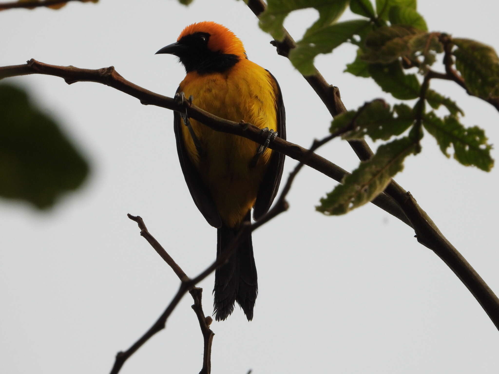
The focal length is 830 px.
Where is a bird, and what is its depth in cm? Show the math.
Pixel: (228, 155)
Edge pixels: (216, 23), (248, 320)
Apparent size = √((248 − 216)² + (320 − 23)²) = 299 px
Real size ≈ 17.2 cm
Distance from the camera = focal length × real size ÷ apparent size = 830 × 17.2 ÷ 299 = 47.7 cm
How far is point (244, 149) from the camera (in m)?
0.462
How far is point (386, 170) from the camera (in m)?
0.279
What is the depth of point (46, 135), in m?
0.208
